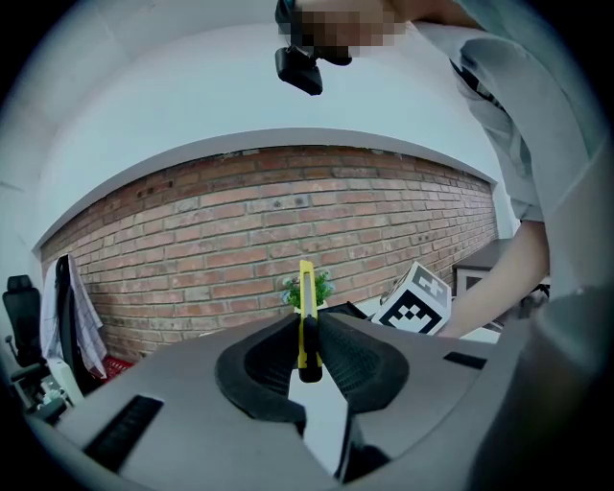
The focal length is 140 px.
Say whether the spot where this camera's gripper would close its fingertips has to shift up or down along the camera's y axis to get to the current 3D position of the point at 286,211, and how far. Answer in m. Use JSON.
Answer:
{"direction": "up", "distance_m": 0.176}

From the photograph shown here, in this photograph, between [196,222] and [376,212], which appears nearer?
[196,222]

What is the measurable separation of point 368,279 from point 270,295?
0.417 m

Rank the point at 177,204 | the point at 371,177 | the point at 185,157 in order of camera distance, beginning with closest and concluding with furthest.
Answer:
1. the point at 185,157
2. the point at 177,204
3. the point at 371,177

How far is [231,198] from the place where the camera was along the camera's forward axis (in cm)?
51.1

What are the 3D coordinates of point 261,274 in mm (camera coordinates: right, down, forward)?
(-174, 117, 516)

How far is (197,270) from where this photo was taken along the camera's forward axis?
0.473 metres

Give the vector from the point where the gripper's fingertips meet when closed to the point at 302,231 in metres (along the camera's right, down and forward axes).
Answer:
(-0.030, -0.099, 0.444)

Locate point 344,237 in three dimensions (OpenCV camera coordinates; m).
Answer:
(0.150, -0.025, 0.587)

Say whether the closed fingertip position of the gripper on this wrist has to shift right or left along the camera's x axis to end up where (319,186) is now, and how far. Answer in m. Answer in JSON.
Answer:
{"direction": "right", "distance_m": 0.040}

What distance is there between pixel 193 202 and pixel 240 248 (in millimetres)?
279

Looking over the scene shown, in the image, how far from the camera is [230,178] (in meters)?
0.513

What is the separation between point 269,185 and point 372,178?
0.482m

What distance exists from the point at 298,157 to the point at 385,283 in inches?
26.83

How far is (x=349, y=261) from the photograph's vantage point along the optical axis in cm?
58.5

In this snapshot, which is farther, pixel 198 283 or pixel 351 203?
pixel 351 203

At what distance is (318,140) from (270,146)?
0.196 m

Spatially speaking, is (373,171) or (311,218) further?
(373,171)

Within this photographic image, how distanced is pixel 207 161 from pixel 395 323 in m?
0.775

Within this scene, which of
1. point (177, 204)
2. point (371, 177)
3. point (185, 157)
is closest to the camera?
point (185, 157)

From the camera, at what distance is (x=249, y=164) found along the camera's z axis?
1.736 feet

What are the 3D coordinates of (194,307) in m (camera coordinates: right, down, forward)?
(-0.452, 0.255, 0.461)

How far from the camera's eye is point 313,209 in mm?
567

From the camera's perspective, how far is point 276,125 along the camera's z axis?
1.331 feet

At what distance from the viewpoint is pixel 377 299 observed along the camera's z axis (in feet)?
1.899

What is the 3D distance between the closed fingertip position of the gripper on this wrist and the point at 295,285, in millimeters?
387

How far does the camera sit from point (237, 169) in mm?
519
